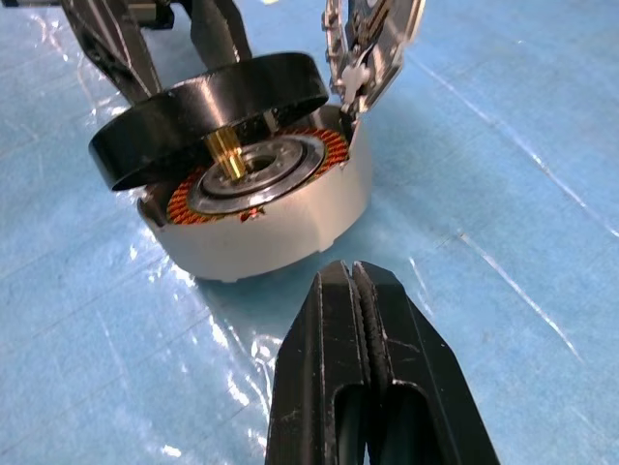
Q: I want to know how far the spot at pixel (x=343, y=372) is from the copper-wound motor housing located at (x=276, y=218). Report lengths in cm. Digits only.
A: 6.9
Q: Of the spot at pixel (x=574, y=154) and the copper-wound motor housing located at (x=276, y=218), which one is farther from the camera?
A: spot at pixel (x=574, y=154)
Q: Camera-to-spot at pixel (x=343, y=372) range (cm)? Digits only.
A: 6.2
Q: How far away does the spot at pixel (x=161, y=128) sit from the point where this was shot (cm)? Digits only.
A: 11.0
